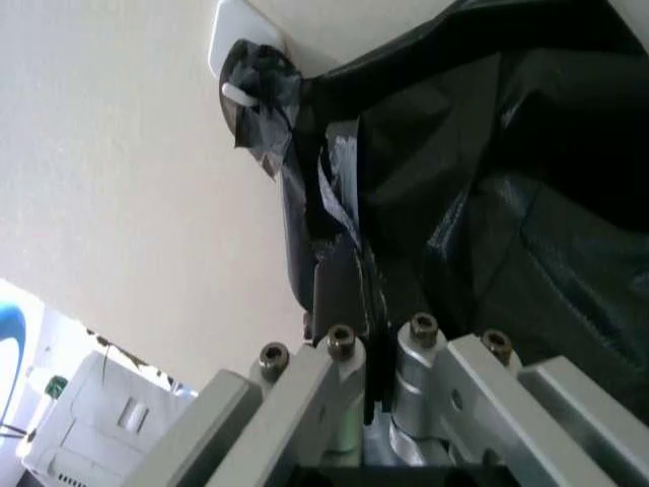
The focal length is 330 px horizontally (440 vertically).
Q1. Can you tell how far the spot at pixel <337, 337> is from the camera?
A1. 93 millimeters from the camera.

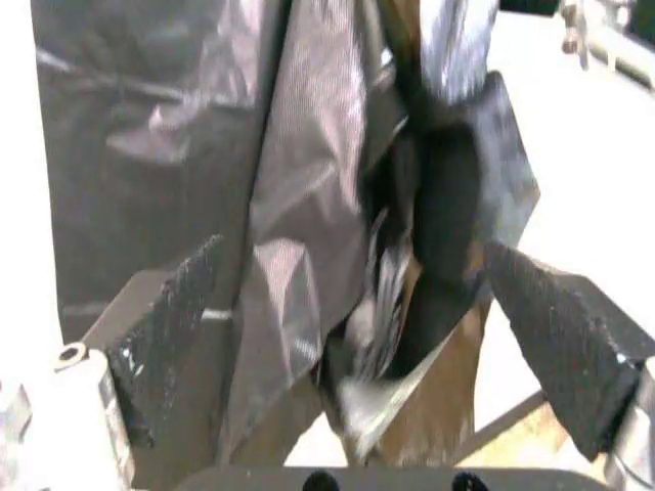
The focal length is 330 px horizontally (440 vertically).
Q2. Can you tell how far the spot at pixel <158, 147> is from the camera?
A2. 213 millimeters from the camera.

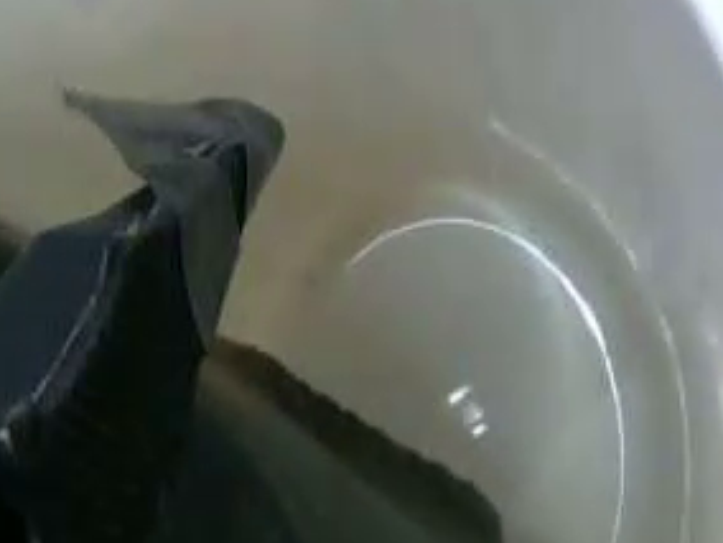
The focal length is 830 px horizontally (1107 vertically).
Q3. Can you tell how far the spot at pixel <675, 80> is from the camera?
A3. 166 millimeters from the camera.

